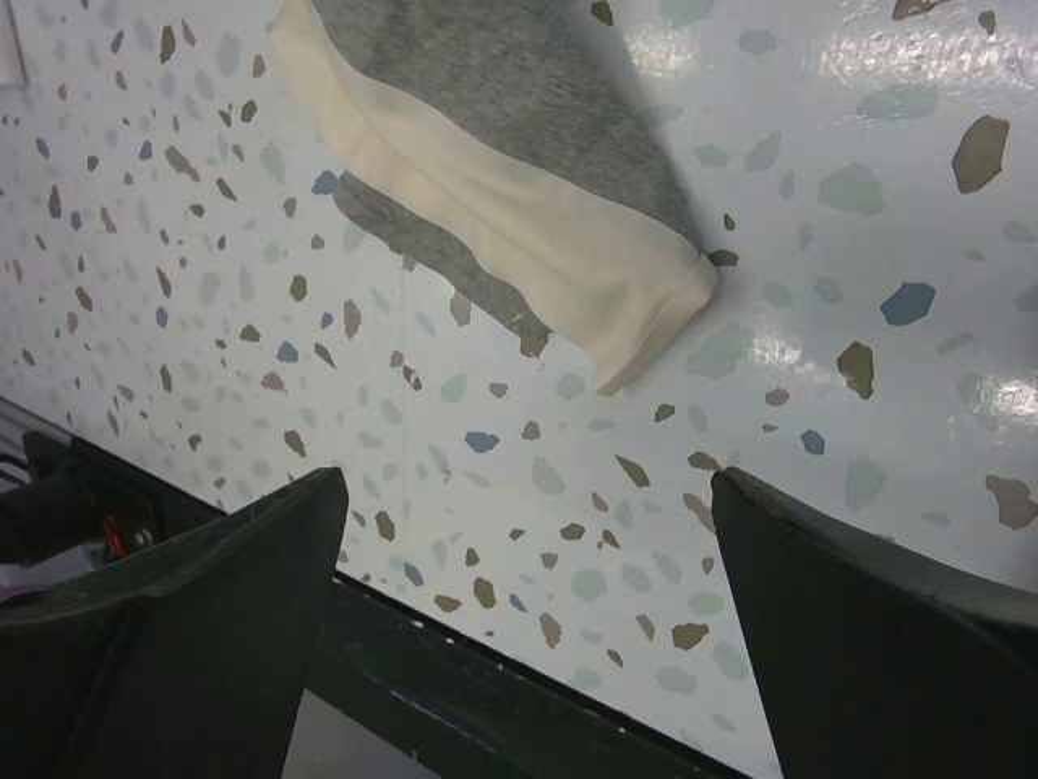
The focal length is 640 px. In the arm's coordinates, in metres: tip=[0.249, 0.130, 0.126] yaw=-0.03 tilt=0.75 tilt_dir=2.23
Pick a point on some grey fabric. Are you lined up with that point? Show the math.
Grey fabric: pixel (412, 236)
Going straight down, the gripper lands at: (684, 364)
Error right in the image ≈ -0.125 m
Error up in the image ≈ 0.043 m
Image right, in the arm's axes = (cos(yaw), sin(yaw)) = (cos(-0.03), sin(-0.03)) = (1.000, -0.030)
Image up, in the arm's axes = (-sin(yaw), cos(yaw)) = (0.030, 1.000)
Move = error right × image right + error up × image up = -0.125 × (1.000, -0.030) + 0.043 × (0.030, 1.000) = (-0.124, 0.047) m
New position = tip + move = (0.249, 0.130) + (-0.124, 0.047) = (0.125, 0.177) m
Length of the move = √((-0.124)² + 0.047²) = 0.133 m
Lined up (within 0.02 m)? 0.133 ≥ 0.02, so no
